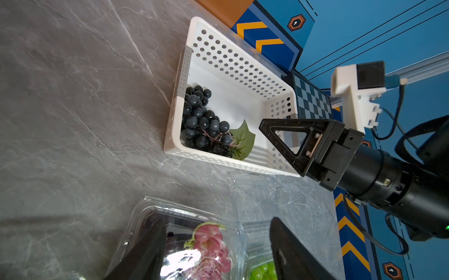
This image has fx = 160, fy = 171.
Input: Is my hand nearer to the green leaf at column 244, row 137 or to the white basket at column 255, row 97?
Output: the green leaf
Input: If the hand keeps moving straight where it points, how far until the fingertips are level with the container at column 183, row 218? Round it.
Output: approximately 0.07 metres
Input: What side-to-side motion aligns the claw with the container at column 183, row 218? Round it.
Output: left 0.04 metres
